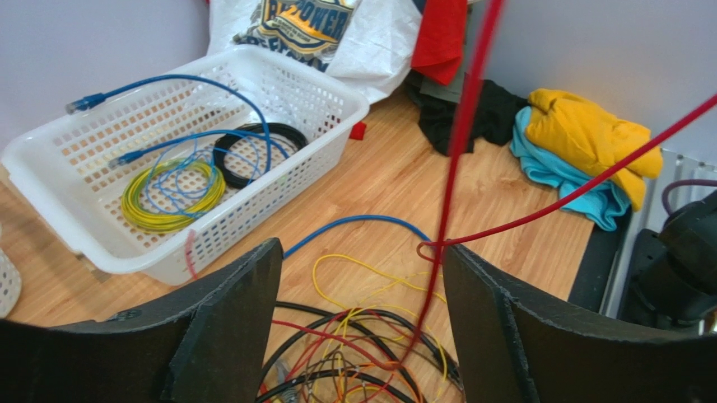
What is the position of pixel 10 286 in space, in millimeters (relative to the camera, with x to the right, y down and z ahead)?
(-355, 82, 363)

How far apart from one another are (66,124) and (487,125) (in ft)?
1.87

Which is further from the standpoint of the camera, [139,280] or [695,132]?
[695,132]

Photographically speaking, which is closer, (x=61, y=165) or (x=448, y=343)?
(x=448, y=343)

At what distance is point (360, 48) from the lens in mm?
537

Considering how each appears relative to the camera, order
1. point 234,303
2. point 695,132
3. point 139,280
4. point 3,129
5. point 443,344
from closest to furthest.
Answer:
point 234,303 < point 443,344 < point 139,280 < point 3,129 < point 695,132

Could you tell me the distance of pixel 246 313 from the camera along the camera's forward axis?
0.10 m

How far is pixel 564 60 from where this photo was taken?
0.57 m

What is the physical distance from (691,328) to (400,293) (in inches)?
11.83

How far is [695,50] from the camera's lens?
0.48 meters

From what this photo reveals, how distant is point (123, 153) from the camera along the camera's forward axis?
1.567ft

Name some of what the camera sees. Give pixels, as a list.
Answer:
- red cable (459, 126)

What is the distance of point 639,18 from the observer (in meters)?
0.49

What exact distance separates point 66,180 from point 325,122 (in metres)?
0.33

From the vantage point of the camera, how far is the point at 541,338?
0.216 ft

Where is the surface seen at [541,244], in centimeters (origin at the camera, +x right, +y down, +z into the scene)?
(22.4, 4.9, 45.4)

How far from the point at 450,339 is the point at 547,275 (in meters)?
0.15

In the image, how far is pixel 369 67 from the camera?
0.55 metres
